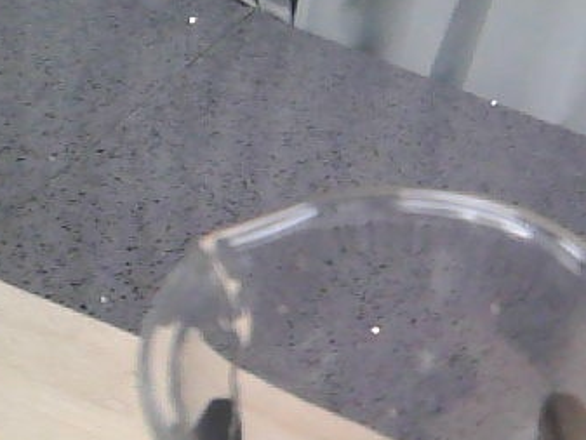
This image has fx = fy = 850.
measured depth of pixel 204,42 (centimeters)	58.7
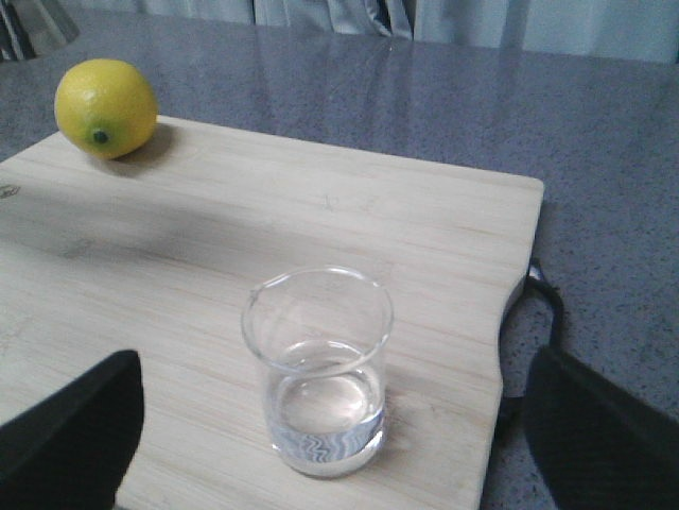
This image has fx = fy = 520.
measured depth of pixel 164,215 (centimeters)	33.4
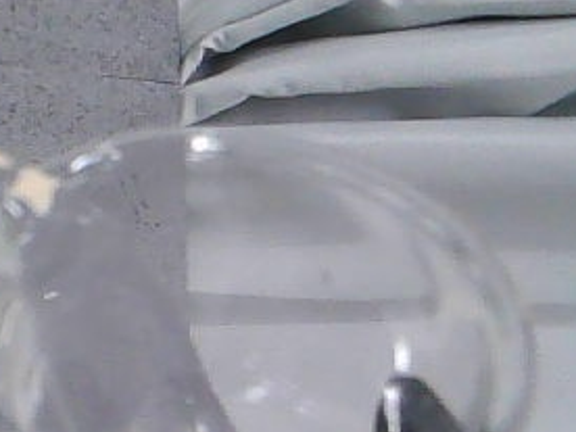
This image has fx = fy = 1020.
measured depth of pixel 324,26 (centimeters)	59.9
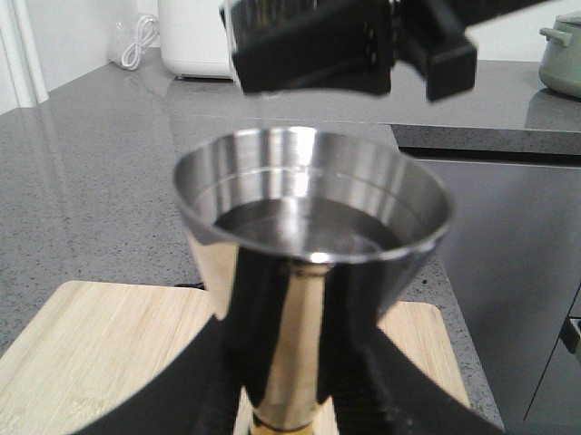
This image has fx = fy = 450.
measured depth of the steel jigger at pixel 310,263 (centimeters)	5.7
